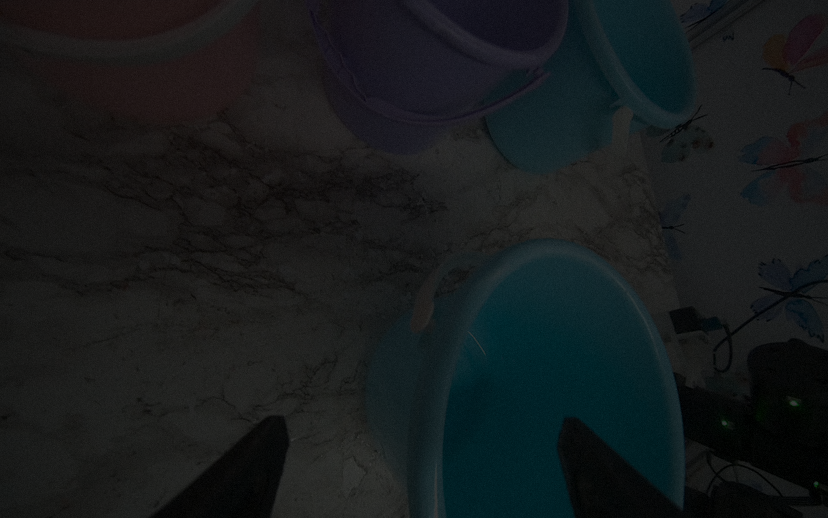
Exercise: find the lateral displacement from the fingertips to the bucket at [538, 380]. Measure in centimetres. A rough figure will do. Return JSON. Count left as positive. {"left_cm": -11}
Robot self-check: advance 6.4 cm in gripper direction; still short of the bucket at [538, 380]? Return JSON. {"answer": true}
